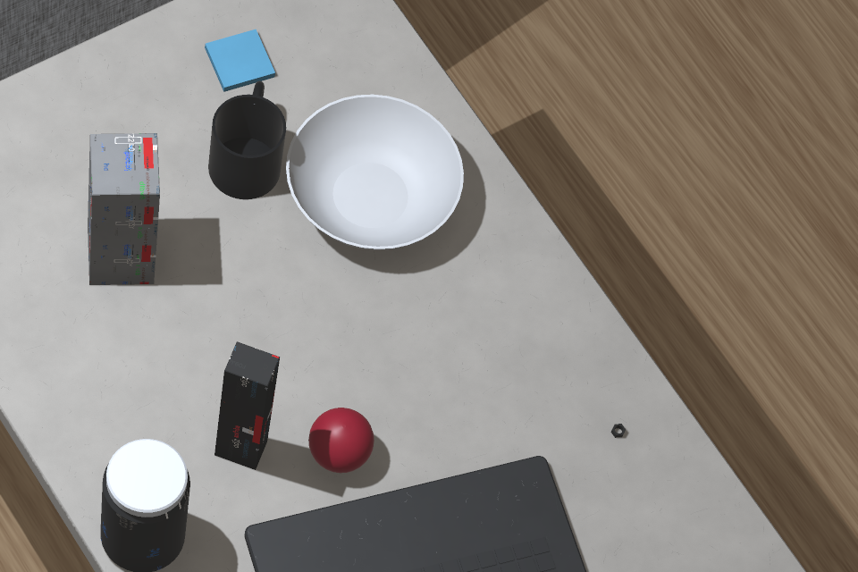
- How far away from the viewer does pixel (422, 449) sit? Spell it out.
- three hundred twenty-one centimetres
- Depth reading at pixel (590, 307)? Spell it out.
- three hundred thirty-one centimetres
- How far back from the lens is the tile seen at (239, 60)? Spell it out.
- three hundred thirty-nine centimetres
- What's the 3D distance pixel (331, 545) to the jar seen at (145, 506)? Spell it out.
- twenty-four centimetres
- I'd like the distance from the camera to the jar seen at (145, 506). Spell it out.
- two hundred ninety-eight centimetres
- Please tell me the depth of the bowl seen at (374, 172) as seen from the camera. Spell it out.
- three hundred thirty-five centimetres
